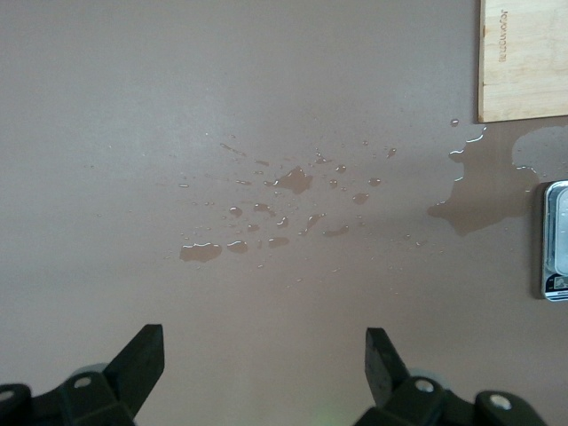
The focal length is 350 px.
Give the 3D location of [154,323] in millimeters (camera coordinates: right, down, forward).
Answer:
(-237, 191, 614)

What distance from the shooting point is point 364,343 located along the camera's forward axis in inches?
24.27

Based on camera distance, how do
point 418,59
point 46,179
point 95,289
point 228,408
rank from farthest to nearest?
point 228,408
point 95,289
point 46,179
point 418,59

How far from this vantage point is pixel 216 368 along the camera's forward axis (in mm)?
632

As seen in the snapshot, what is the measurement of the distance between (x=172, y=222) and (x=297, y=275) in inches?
9.04

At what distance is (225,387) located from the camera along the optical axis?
25.16 inches

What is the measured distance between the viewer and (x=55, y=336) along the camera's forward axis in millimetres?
622

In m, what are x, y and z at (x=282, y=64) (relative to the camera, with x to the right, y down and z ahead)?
(-0.006, -0.232, 0.522)

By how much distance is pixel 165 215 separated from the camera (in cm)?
57.3

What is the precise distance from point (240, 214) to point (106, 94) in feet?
0.920

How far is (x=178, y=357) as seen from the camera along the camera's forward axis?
0.628m

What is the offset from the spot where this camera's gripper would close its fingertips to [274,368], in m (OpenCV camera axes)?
(-0.012, 0.217, 0.465)

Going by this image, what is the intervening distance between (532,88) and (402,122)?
196mm

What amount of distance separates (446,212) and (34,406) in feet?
1.899

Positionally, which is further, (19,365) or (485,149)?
(19,365)

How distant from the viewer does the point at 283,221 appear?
57.3 cm

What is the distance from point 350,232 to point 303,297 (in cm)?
14.1

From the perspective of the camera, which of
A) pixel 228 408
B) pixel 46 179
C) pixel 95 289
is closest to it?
pixel 46 179

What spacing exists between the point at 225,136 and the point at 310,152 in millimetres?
136

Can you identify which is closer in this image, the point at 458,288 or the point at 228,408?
the point at 458,288

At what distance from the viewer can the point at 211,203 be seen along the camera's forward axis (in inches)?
22.36

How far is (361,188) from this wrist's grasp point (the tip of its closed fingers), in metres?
0.430

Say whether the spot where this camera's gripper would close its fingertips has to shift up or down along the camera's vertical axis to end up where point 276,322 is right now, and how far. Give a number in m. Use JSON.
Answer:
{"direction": "down", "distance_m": 0.126}

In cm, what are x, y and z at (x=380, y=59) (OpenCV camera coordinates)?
(14.2, -23.8, 51.9)

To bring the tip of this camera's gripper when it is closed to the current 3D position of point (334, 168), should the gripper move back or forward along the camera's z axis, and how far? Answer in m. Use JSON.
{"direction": "forward", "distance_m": 0.389}

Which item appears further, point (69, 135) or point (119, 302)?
point (119, 302)

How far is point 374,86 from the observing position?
20.74 inches
